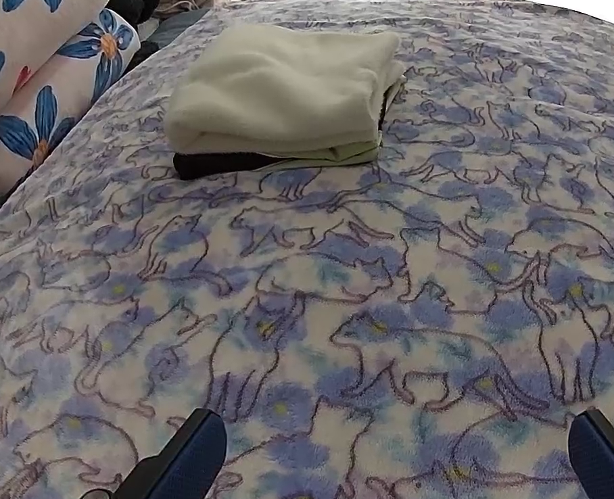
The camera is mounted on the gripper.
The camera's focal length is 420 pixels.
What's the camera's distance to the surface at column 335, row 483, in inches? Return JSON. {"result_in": 8.9}
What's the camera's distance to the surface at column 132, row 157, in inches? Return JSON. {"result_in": 23.2}
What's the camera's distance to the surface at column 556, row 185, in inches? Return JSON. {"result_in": 16.5}
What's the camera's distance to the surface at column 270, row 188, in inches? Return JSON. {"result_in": 18.8}
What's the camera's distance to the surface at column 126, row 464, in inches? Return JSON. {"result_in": 10.0}
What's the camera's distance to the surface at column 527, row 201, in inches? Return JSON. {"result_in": 15.8}
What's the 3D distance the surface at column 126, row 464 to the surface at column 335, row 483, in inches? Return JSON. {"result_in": 6.1}
